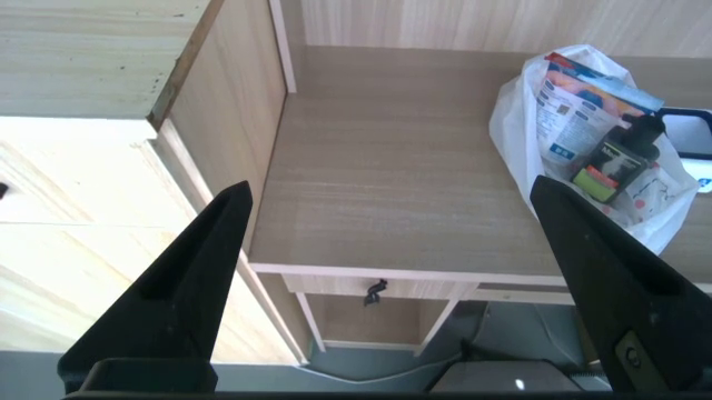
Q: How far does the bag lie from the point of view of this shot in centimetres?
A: 48.5 centimeters
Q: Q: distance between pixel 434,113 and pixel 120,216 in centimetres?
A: 47.4 centimeters
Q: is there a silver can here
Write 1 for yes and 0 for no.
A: 0
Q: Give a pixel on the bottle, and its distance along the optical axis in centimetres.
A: 617,156, 46.0 centimeters
